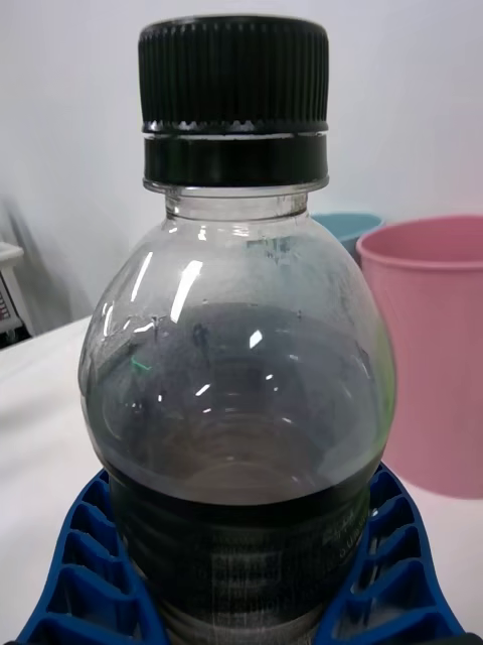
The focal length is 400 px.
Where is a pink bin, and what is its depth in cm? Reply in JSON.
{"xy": [430, 289], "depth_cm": 28.4}
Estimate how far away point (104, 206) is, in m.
1.051
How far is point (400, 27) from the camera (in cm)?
38.2
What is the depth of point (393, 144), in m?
0.432
